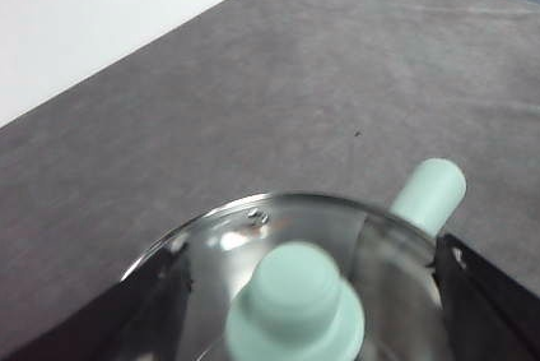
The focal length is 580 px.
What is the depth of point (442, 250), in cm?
11.4
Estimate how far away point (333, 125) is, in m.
0.565
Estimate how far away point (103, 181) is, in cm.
50.0
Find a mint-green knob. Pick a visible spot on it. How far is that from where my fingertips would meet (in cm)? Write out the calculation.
Where the fingertips would meet: at (317, 255), depth ≈ 12.3 cm
Mint-green knob: at (296, 320), depth ≈ 19.1 cm
Ahead = object depth − fingertip depth = 19.1 − 12.3 = 6.8 cm
Right of the fingertips ≈ -0.7 cm
Down from the fingertips ≈ 3.7 cm
Straight-line distance = √(ahead² + right² + down²) = √(6.8² + (-0.7)² + 3.7²) = 7.8 cm
